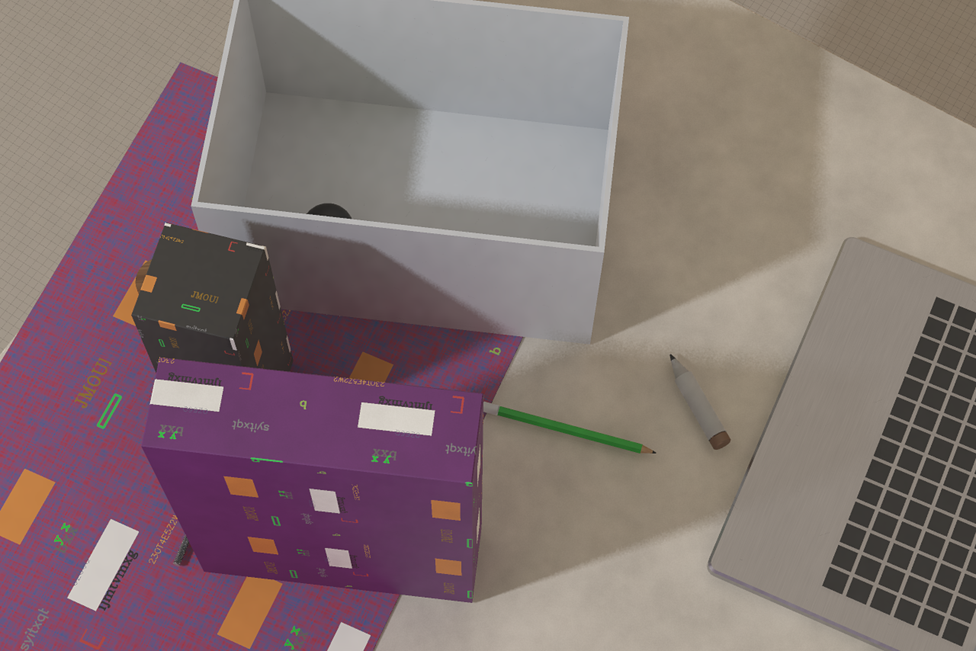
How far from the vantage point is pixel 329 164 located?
1.517 m

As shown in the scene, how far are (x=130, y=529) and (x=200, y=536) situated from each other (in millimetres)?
125

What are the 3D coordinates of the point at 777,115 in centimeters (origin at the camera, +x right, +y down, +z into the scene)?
(24.6, -17.9, 154.5)

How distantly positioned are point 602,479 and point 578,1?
1.444 ft

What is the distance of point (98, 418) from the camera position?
4.689ft

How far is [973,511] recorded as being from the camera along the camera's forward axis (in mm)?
1393

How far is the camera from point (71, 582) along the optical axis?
1377 mm

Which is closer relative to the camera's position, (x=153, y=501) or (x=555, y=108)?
(x=153, y=501)

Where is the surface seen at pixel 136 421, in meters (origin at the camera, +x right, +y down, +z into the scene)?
(-0.277, 0.075, 1.429)

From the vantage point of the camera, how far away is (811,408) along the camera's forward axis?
1.427 metres

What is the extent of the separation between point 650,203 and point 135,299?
43.0 centimetres

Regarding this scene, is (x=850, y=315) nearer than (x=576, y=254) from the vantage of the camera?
No

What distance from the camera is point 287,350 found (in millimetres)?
1415

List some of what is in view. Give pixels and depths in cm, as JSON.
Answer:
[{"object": "pencil", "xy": [566, 428], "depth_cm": 142.1}]

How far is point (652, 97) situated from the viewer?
155.1 cm

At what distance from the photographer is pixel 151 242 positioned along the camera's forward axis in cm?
149.1

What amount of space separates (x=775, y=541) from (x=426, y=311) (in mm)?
324

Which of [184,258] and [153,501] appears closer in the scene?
[184,258]
